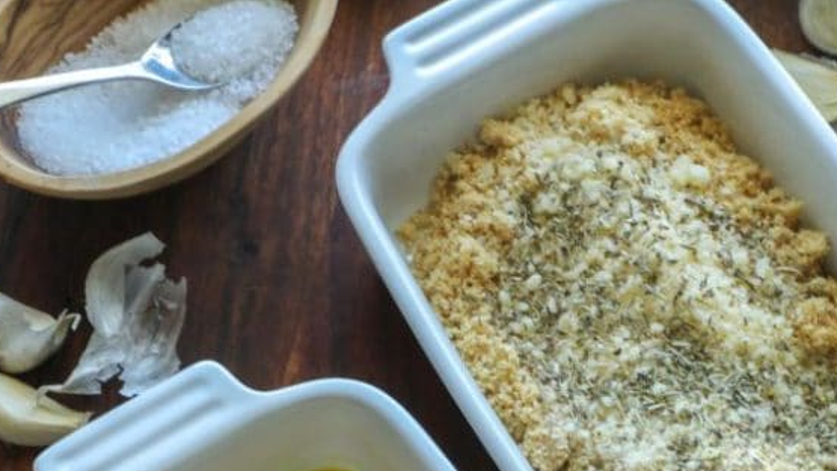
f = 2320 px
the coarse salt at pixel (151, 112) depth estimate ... 61 centimeters
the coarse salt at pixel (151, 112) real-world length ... 8 centimeters
